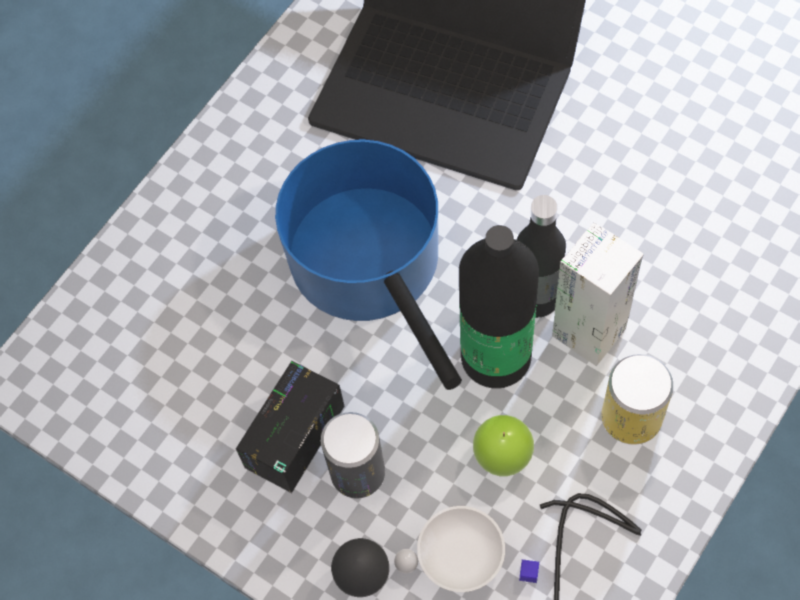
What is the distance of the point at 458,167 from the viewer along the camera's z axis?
184.7cm

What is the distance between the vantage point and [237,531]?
166.0cm

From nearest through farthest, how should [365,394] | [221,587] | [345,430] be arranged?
1. [345,430]
2. [365,394]
3. [221,587]

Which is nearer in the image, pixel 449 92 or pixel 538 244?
pixel 538 244

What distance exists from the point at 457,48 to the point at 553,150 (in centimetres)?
20.3

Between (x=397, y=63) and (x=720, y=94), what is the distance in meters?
0.439

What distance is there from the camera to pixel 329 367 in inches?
68.71

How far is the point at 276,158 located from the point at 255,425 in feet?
1.359

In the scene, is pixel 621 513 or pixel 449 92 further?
pixel 449 92

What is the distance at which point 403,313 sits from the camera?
164.1cm

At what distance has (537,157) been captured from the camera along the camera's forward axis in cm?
186.1

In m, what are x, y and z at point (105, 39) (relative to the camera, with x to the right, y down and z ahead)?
(-0.572, -0.506, 2.723)

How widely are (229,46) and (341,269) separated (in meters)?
1.039

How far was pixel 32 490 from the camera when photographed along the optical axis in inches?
91.77

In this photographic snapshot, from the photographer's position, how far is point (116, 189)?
257.5 centimetres

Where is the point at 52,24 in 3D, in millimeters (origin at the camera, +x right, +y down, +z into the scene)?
(-680, -539, 2745)

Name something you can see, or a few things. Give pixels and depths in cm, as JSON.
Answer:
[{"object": "bowl", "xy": [461, 548], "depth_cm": 163.3}, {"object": "box", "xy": [595, 293], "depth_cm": 156.7}]

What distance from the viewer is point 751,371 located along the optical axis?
1.715m
